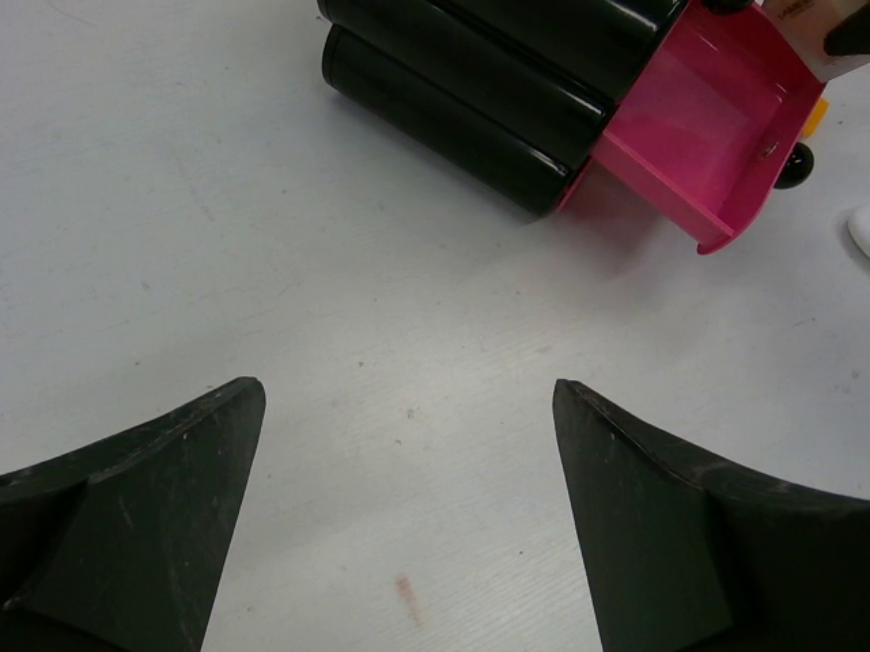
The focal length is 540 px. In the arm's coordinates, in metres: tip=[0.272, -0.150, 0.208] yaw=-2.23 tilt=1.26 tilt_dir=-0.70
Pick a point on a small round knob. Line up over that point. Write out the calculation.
Small round knob: pixel (802, 162)
Going straight down, the gripper lands at: (373, 470)
Offset right in the image: about 0.257 m
Offset up in the image: about 0.184 m
Image right, in the arm's axes = (cos(yaw), sin(yaw)) = (cos(-2.23), sin(-2.23)) = (-0.612, -0.790)
Image up, in the arm's axes = (-sin(yaw), cos(yaw)) = (0.790, -0.612)
Move = offset right * image right + offset up * image up = 0.257 * (-0.612, -0.790) + 0.184 * (0.790, -0.612) = (-0.012, -0.316) m
Goal = tip + move = (0.272, -0.150) + (-0.012, -0.316) = (0.260, -0.466) m
Distance to move = sqrt((-0.012)^2 + (-0.316)^2) = 0.316 m
Lined up before moving (within 0.02 m)? 0.316 >= 0.02, so no
